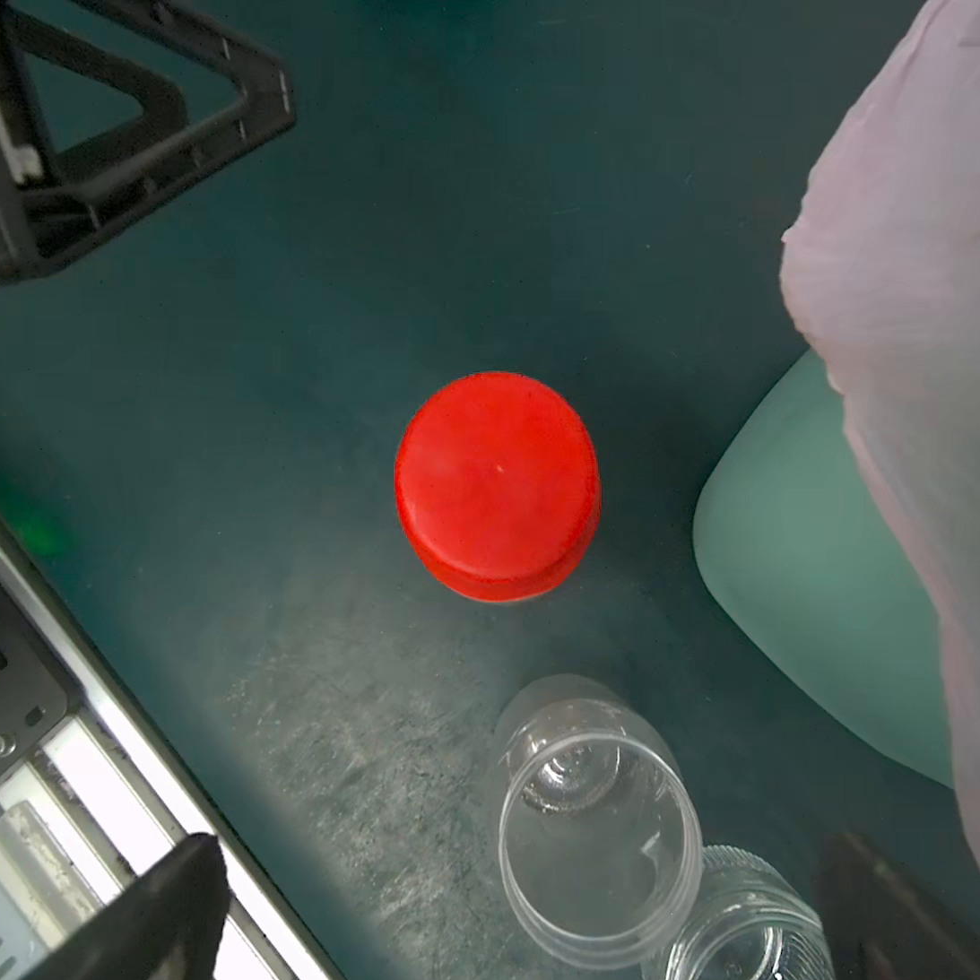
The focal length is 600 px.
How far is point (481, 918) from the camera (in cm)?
30.2
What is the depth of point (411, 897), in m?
0.302
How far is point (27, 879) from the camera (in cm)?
29.0
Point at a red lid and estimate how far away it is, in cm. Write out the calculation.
Pixel: (499, 485)
Edge pixels: (395, 501), (598, 474)
Size in pixels = sqrt((598 - 395)^2 + (501 - 474)^2) = 205 px
Actual size ≈ 6.6 cm
Distance from the camera = focal length * actual size / size in pixels = 600 * 6.6 / 205 = 19.3 cm
